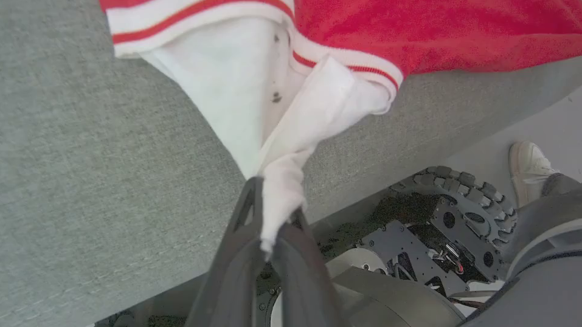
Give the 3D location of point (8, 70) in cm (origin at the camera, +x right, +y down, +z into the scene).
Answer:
(-9.8, -3.2, 9.5)

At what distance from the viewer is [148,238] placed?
5.17 inches

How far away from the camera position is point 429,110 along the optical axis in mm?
215

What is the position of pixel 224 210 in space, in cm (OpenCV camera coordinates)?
(-3.2, 2.3, 14.7)

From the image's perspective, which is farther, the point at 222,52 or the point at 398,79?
the point at 398,79

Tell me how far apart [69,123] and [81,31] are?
0.035 m

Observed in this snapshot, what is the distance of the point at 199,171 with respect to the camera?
135 millimetres

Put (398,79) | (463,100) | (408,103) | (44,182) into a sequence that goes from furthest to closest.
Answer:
(463,100) > (408,103) > (398,79) > (44,182)

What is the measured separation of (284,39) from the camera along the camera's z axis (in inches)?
4.93

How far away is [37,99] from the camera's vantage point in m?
0.100

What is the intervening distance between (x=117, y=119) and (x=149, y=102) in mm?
14

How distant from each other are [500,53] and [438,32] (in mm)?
56

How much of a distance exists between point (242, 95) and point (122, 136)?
0.162ft

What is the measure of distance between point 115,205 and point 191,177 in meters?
0.032

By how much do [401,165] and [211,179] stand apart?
0.138 m

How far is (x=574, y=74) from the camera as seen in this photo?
0.315 meters

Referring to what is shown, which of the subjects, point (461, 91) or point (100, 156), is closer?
point (100, 156)

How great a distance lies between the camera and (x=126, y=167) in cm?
11.8

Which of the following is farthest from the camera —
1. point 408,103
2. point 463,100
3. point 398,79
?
point 463,100

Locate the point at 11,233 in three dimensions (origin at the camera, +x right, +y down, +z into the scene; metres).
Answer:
(-0.103, 0.026, 0.106)

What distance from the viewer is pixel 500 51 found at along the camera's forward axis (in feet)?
0.696

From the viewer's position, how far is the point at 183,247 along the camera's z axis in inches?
5.57

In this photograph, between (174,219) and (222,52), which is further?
(174,219)
